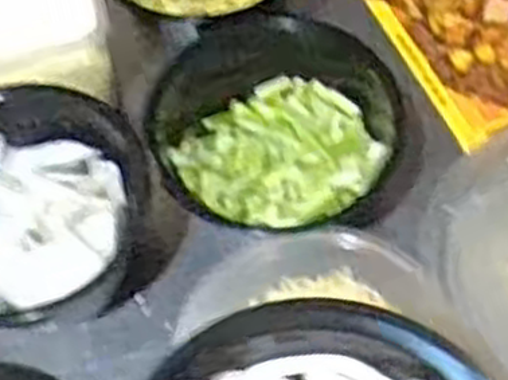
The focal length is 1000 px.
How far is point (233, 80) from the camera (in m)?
0.67
